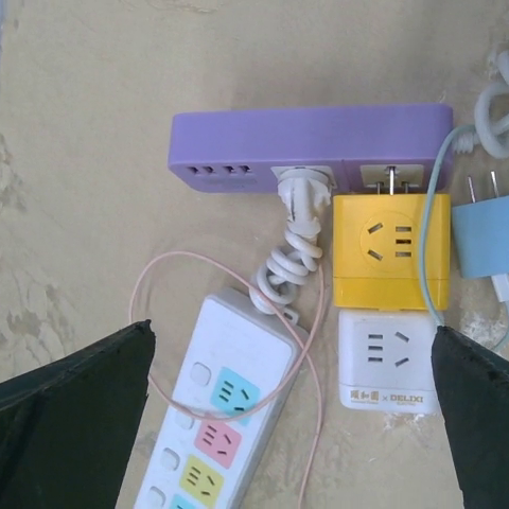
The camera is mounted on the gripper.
Input: remaining end effector advance to the purple power strip at (233, 147) in millimetres? Return JSON.
Output: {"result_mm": 128}
Input: The yellow cube adapter at (374, 217) left of the gripper? Return JSON.
Output: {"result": false}
Input: How far back from the lens is the yellow cube adapter at (374, 217) in millimetres? Return JSON.
Output: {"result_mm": 232}
Input: Relative to my fingertips, how far to the side is the purple power strip at (233, 147) in millimetres? Return JSON. Use signs: + is left.
Output: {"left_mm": 37}
